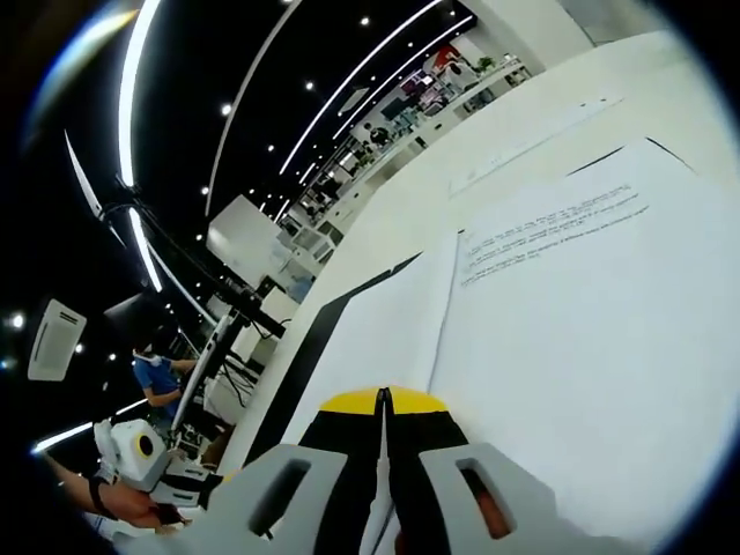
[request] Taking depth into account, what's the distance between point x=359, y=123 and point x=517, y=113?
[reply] Estimated: 586.0 cm.
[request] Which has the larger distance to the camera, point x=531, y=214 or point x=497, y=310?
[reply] I think point x=531, y=214.
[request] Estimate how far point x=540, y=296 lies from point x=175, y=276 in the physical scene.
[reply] 52.6 cm
